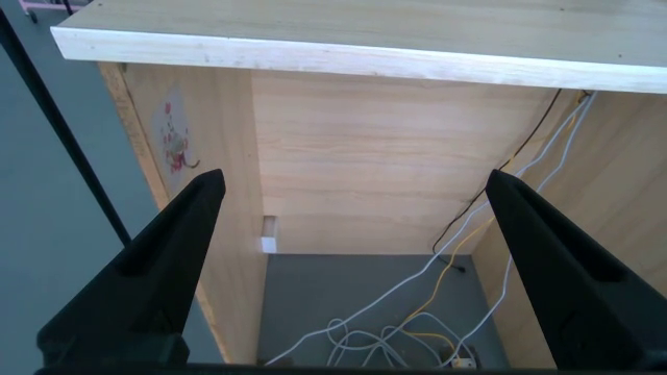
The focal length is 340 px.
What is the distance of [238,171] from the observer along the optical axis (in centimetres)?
64.3

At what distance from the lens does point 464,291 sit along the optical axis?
1163 millimetres

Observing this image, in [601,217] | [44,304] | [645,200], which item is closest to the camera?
[645,200]

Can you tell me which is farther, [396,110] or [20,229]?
[20,229]

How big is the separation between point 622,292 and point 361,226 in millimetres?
1034

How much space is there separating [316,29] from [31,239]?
52.18 inches

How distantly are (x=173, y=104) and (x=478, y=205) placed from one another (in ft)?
3.128

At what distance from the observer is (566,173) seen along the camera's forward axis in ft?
2.700

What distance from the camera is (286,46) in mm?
212

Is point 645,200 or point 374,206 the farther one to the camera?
point 374,206

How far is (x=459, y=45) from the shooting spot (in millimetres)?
224

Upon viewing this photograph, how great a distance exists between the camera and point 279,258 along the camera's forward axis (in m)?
1.166

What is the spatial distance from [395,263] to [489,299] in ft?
1.066

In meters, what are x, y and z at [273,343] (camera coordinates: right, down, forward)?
(-0.165, 0.424, 1.017)

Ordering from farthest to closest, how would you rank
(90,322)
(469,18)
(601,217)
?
(601,217)
(469,18)
(90,322)

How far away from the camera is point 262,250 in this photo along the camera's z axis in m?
0.995

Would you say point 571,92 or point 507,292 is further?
point 507,292

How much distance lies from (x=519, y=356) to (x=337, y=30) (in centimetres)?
111.4

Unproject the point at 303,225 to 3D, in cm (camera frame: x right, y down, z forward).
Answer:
(-8.2, 8.6, 108.7)

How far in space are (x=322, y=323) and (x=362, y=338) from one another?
12.7 centimetres

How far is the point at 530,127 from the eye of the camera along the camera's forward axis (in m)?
0.850

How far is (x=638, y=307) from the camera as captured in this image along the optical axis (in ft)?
0.249

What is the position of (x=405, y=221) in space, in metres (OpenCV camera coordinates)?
(0.242, 0.074, 1.103)
